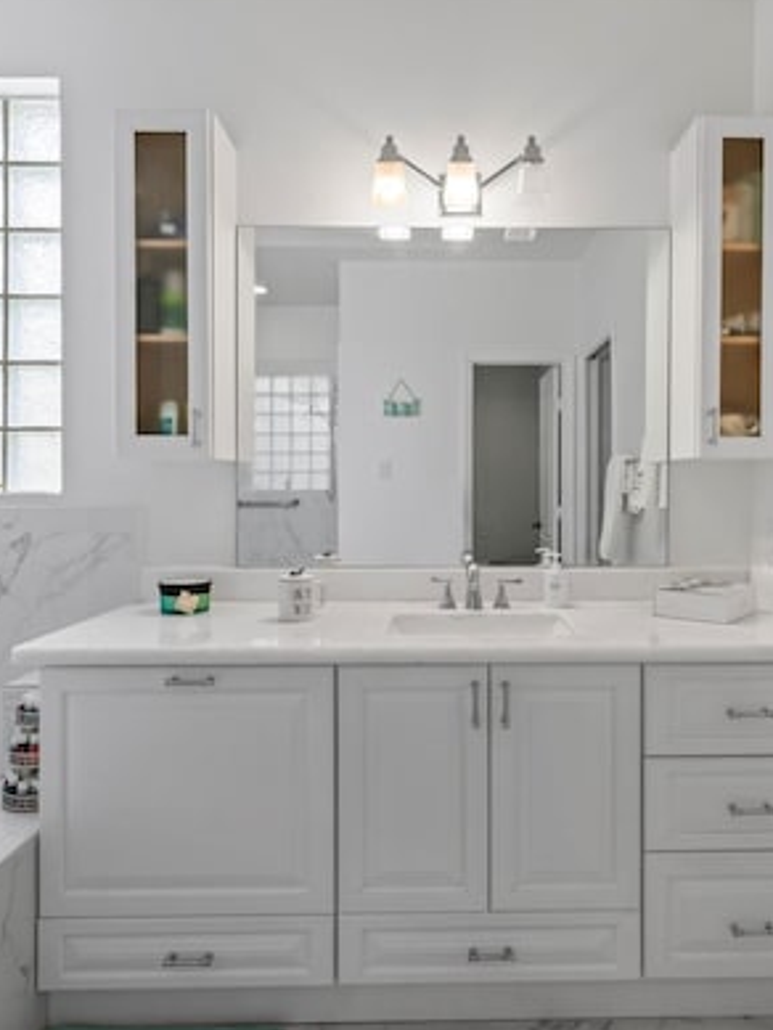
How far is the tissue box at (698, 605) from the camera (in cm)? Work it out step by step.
Opposite edges: (653, 602), (755, 602)
Physical span ~ 25.2 cm
Span in the image = 755 - 653 = 102 px
Focal length ~ 960 px
Distance from the camera = focal length * physical span / span in the image = 960 * 25.2 / 102 = 237.2 cm
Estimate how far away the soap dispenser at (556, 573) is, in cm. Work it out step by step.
Opposite edges: (552, 547), (558, 608)
Physical span ~ 16.8 cm
Span in the image = sqrt((558 - 552)**2 + (608 - 547)**2) = 61 px
Distance from the camera = focal length * physical span / span in the image = 960 * 16.8 / 61 = 264.4 cm
